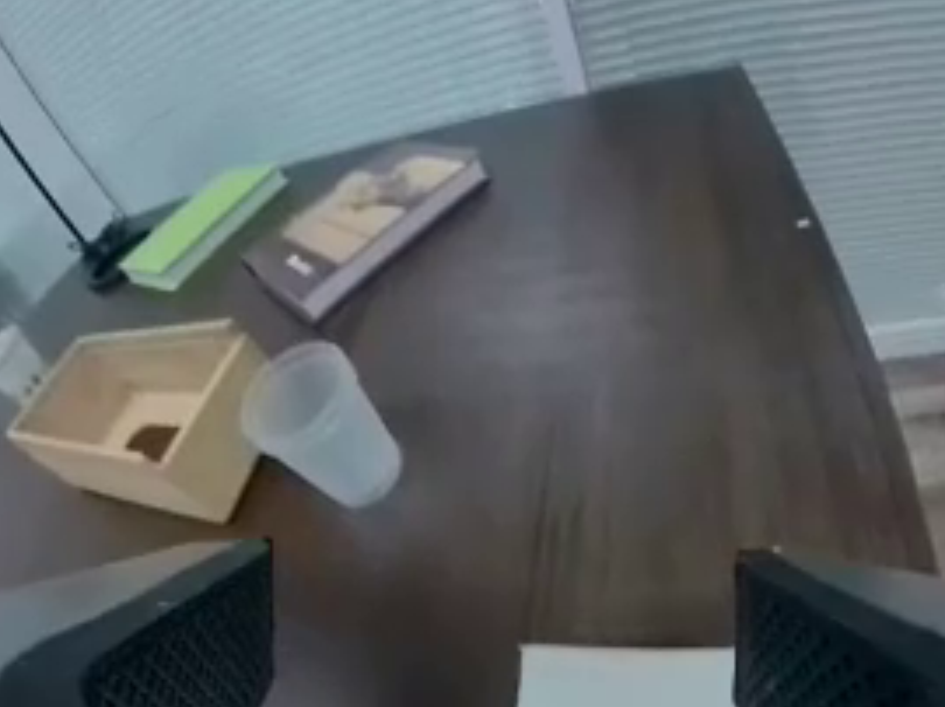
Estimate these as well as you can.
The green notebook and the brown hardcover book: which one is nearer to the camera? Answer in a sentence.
The nearer to the camera, of the green notebook and the brown hardcover book, is the brown hardcover book.
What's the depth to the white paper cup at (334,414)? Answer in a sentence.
The estimated depth of the white paper cup at (334,414) from the camera is 263 millimeters.
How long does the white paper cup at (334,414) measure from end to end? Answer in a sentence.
Measured end to end, the white paper cup at (334,414) is approximately 103 millimeters.
